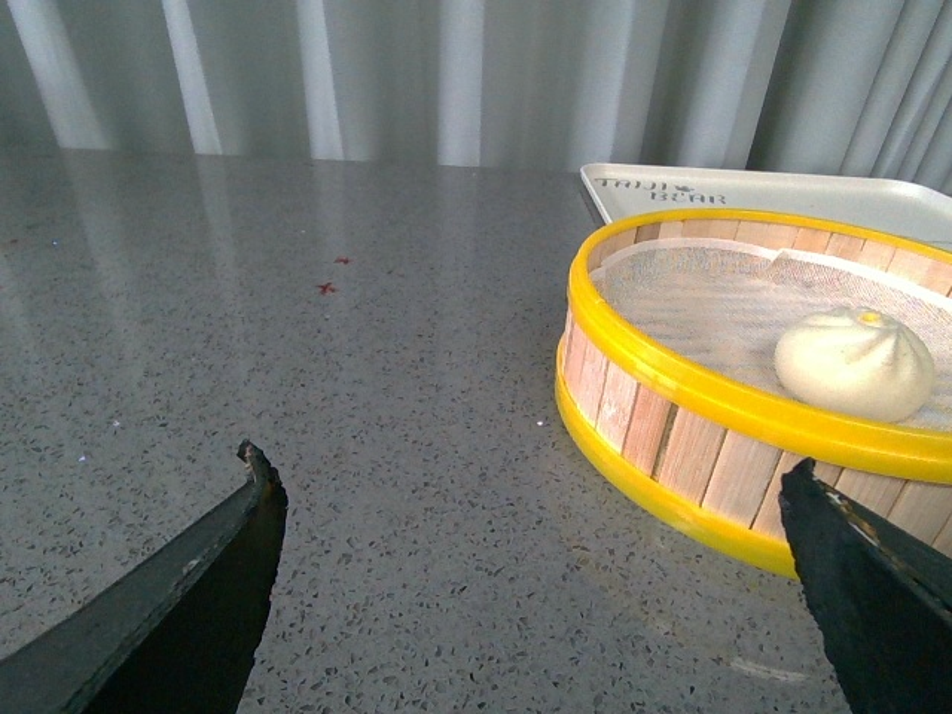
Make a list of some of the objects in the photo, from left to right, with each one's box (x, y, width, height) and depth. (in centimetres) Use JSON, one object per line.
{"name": "white curtain", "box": [0, 0, 952, 193], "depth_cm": 63.8}
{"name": "yellow-rimmed steamer basket", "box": [556, 210, 396, 367], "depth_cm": 20.8}
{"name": "white plastic tray", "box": [582, 164, 370, 87], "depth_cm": 62.3}
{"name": "white steamed bun", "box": [775, 308, 161, 114], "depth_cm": 23.5}

